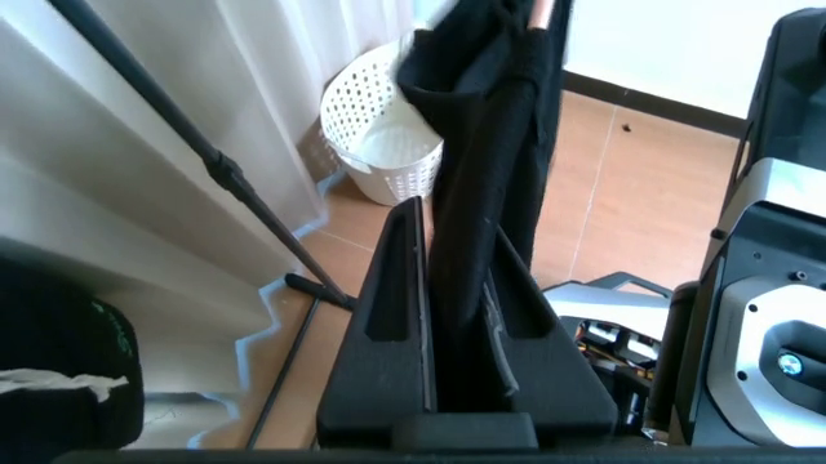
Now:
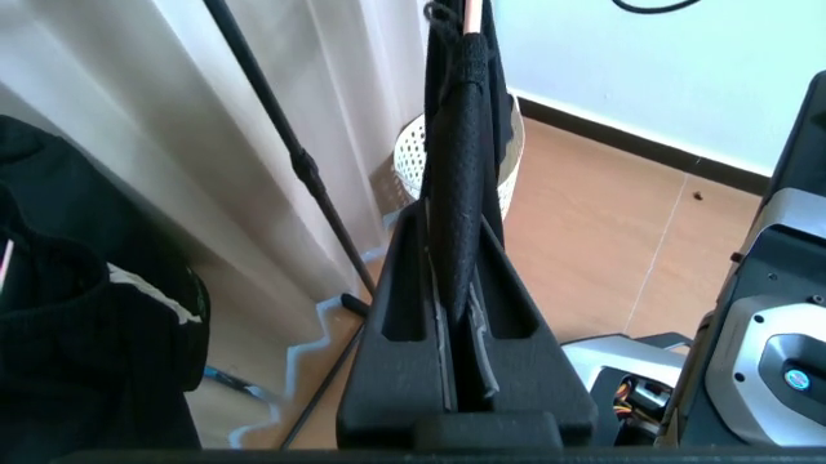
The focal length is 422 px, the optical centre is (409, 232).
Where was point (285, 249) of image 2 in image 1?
[214, 245]
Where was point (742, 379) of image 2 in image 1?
[745, 377]
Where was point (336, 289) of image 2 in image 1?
[278, 271]
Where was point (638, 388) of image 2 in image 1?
[590, 328]
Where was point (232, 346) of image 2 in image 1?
[172, 358]
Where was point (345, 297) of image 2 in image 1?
[289, 277]
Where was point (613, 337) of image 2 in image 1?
[567, 284]
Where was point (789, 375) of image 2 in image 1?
[782, 362]
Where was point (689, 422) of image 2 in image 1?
[697, 426]
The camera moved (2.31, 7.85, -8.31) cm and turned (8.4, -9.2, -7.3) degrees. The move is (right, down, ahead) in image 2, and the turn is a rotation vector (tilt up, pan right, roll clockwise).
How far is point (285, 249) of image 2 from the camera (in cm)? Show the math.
Same point in image 1: (214, 245)
Lens distortion: small
Without the rotation = (214, 245) rotated by (-8.4, 9.2, 7.3) degrees = (286, 285)
Disparity in y = 285 - 249 = 36 px
Pixels from centre = 285 - 232 = 53 px
Depth = (focal length * move down - pixels from centre * move ahead) / disparity = (422 * 7.85 - 53 * (-8.31)) / 36 = (3312.7 - (-440.43)) / 36 = 3753.13 / 36 = 104.3 cm
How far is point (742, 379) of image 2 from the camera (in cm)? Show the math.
Same point in image 1: (745, 377)
Lens distortion: small
Without the rotation = (745, 377) rotated by (-8.4, 9.2, 7.3) degrees = (876, 541)
Disparity in y = 541 - 379 = 162 px
Pixels from centre = 541 - 232 = 309 px
Depth = (focal length * move down - pixels from centre * move ahead) / disparity = (422 * 7.85 - 309 * (-8.31)) / 162 = (3312.7 - (-2567.79)) / 162 = 5880.49 / 162 = 36.3 cm
